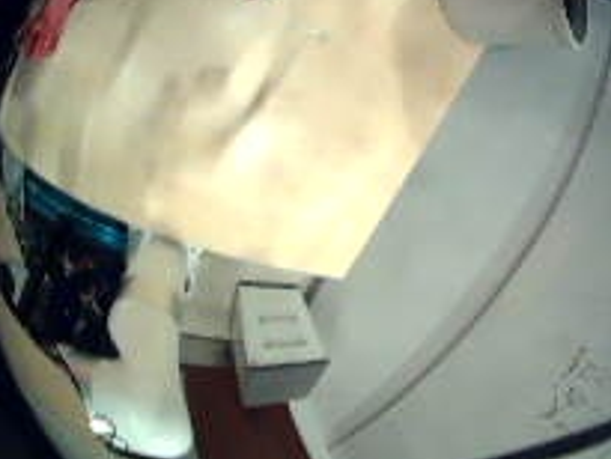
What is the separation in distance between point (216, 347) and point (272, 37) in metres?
1.96

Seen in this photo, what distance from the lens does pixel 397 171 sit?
14.77 inches

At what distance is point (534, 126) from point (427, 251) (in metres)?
0.63

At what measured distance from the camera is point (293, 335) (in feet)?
3.79

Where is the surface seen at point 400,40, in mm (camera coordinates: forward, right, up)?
(246, 125, 291)

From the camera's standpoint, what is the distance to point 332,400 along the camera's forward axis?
110.3cm

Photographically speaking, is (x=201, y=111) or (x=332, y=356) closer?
(x=201, y=111)

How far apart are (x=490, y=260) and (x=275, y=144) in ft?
2.32

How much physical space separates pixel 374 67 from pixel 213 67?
224mm

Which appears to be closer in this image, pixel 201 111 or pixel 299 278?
pixel 201 111

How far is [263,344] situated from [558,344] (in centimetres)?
115.5

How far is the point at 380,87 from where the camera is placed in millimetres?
287

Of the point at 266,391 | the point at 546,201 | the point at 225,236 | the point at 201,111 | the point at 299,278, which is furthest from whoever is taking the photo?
the point at 299,278

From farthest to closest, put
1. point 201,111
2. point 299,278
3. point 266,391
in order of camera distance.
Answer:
point 299,278 > point 266,391 > point 201,111

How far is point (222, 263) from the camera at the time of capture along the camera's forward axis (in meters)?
1.30

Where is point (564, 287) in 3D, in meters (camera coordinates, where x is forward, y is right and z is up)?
(0.327, 0.665, -0.194)

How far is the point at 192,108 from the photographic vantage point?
25.8 cm

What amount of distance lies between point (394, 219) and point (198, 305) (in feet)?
4.32

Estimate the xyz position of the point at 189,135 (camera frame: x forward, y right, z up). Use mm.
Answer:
(276, -159, 115)

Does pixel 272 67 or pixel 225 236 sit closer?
pixel 272 67

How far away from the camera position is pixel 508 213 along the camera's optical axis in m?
0.51

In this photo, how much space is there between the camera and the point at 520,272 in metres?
0.45

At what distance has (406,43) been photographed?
249 millimetres
